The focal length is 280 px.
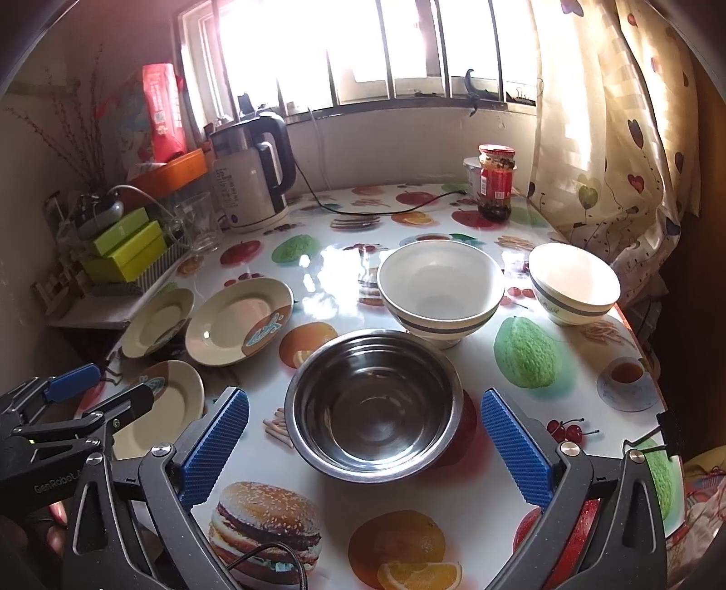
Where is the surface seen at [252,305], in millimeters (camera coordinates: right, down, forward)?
(-143, -4, 341)

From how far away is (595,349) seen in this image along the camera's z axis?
0.220m

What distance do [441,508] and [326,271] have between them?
322mm

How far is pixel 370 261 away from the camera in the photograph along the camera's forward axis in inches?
15.49

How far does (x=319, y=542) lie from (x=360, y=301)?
256 mm

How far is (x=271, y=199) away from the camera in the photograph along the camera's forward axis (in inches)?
21.48

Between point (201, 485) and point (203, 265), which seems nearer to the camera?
point (201, 485)

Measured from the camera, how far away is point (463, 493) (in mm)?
158

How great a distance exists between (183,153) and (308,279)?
61.0 centimetres

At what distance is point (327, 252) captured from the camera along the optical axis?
0.432 meters

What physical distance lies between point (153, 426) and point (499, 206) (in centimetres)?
60.5

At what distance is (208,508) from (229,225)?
22.47 inches

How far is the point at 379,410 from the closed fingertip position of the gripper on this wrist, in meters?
0.105

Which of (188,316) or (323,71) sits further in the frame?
(323,71)

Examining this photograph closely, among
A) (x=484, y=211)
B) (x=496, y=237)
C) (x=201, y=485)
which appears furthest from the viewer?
(x=484, y=211)

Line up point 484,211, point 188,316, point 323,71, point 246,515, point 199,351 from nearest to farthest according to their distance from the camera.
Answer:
1. point 246,515
2. point 199,351
3. point 188,316
4. point 484,211
5. point 323,71

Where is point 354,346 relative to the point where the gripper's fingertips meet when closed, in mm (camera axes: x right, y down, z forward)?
(-8, -4, 105)

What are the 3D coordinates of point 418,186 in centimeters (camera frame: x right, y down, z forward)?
(13.7, -29.9, 63.0)

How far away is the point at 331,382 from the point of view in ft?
0.750

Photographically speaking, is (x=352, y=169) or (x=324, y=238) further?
(x=352, y=169)

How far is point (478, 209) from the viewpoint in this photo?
1.570 ft

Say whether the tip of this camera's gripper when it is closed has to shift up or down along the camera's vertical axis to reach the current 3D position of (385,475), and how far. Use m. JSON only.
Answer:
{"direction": "down", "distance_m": 0.065}

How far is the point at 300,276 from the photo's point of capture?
390 millimetres

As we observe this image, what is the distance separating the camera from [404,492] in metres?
0.168

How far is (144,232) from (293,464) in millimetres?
587

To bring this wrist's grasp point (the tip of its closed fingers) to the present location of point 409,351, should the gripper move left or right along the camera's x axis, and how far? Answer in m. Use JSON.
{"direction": "right", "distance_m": 0.037}

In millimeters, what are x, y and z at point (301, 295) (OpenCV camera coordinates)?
(-80, -17, 357)
